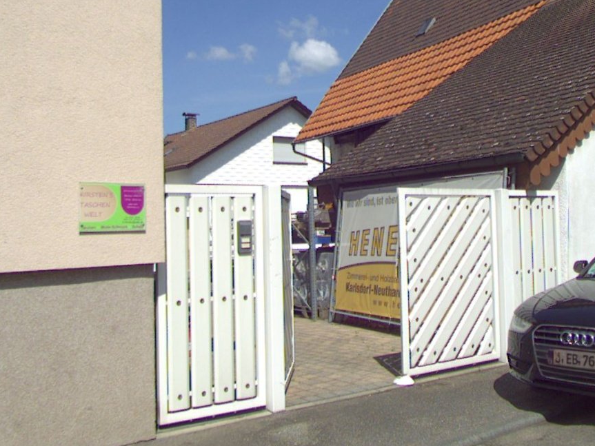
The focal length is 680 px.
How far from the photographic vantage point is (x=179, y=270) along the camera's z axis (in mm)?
5195

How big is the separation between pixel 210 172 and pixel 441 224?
24195 millimetres

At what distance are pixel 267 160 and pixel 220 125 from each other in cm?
472

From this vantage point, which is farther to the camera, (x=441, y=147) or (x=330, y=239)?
(x=330, y=239)

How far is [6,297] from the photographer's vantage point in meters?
4.27

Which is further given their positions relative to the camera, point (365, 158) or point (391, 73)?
point (391, 73)

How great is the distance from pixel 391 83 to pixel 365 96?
1041 millimetres

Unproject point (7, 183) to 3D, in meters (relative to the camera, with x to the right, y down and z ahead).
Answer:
(-1.79, -0.24, 4.23)

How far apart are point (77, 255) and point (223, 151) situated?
86.4 feet

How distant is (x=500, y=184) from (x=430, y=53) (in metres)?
11.3

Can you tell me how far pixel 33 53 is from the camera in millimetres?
4369

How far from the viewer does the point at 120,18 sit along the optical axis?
4775 millimetres

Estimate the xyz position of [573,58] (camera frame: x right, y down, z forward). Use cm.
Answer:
(392, -224, 960)

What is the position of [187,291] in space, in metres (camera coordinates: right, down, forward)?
(-0.83, 0.49, 5.21)

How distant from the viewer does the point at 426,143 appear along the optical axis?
31.4ft

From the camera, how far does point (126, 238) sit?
15.6 feet

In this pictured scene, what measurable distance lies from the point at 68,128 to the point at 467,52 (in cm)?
1361

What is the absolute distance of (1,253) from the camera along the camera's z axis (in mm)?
4241

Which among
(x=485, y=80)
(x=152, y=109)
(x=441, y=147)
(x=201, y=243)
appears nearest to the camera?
(x=152, y=109)

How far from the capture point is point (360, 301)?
981 cm

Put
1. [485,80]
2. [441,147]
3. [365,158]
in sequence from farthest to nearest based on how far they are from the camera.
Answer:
[485,80]
[365,158]
[441,147]

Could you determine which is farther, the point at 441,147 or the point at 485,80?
the point at 485,80

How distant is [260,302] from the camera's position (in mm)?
11999
